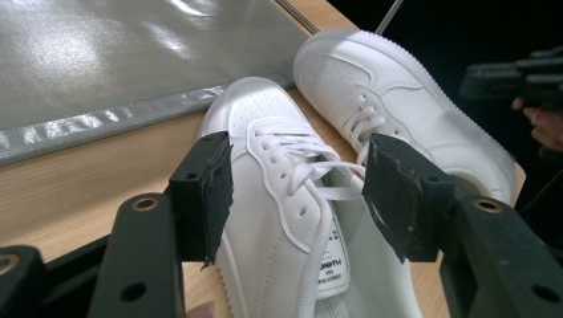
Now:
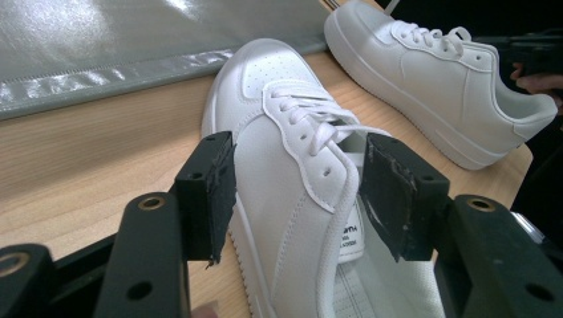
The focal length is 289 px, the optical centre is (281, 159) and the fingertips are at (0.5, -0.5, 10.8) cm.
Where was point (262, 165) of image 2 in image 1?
[246, 203]
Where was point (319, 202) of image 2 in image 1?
[295, 241]
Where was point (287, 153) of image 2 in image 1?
[267, 191]
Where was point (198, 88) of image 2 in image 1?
[189, 125]
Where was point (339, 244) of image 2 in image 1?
[321, 280]
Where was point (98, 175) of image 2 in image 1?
[90, 216]
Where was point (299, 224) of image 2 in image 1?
[278, 263]
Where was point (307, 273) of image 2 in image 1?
[286, 313]
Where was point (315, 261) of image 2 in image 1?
[293, 302]
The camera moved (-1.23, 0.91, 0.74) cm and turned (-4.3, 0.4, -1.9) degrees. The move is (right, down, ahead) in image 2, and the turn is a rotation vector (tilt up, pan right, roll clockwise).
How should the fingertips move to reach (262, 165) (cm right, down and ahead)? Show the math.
In image 1: (246, 203)
Lens distortion: small
With the camera's turn undone = (246, 203) rotated by (4.3, -0.4, 1.9) degrees = (243, 180)
Shift in x = 243 - 262 = -19 px
Pixels from centre = 243 - 281 = -38 px
Depth = (focal length * move right - pixels from centre * move ahead) / shift = (289 * (-1.23) - (-38) * 0.74) / (-19) = (-355.47 - (-28.12)) / (-19) = -327.35 / (-19) = 17.2 cm
Right of the camera = (x - centre x) * depth / focal length = (262 - 281) * 17.2 / 289 = -1.1 cm
Down from the camera = (y - centre y) * depth / focal length = (165 - 159) * 17.2 / 289 = 0.4 cm
From the fingertips = (right, down, depth) - fingertips = (-1.1, 0.4, 17.2) - (0.5, -0.5, 10.8) = (-1.6, 0.9, 6.4) cm
Between the fingers? no
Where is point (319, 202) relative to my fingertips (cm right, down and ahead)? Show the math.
In image 1: (295, 241)
Lens distortion: small
With the camera's turn undone = (295, 241) rotated by (4.3, -0.4, 1.9) degrees = (290, 218)
Shift in x = 290 - 319 = -29 px
Pixels from centre = 290 - 281 = 9 px
Depth = (focal length * move right - pixels from centre * move ahead) / shift = (289 * (-1.23) - 9 * 0.74) / (-29) = (-355.47 - 6.66) / (-29) = -362.13 / (-29) = 12.5 cm
Right of the camera = (x - centre x) * depth / focal length = (319 - 281) * 12.5 / 289 = 1.6 cm
Down from the camera = (y - centre y) * depth / focal length = (202 - 159) * 12.5 / 289 = 1.9 cm
From the fingertips = (right, down, depth) - fingertips = (1.6, 1.9, 12.5) - (0.5, -0.5, 10.8) = (1.1, 2.4, 1.7) cm
Between the fingers? no
